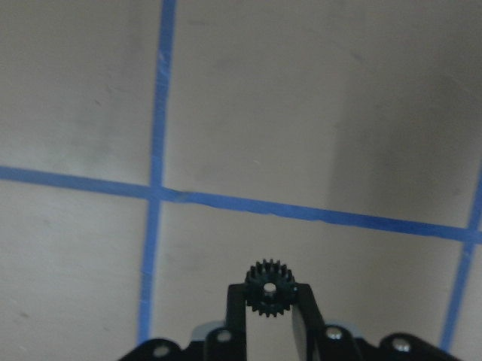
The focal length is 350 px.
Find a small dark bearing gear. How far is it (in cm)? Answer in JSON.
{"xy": [269, 281], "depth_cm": 15.4}
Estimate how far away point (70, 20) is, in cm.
23.6
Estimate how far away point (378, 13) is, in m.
0.237
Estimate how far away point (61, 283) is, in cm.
26.8
